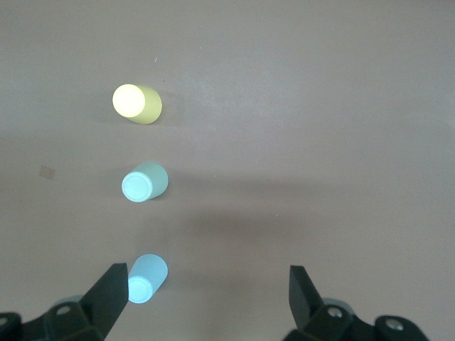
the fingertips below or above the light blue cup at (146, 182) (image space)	below
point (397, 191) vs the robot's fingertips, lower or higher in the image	higher
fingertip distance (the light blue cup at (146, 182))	35.3 centimetres
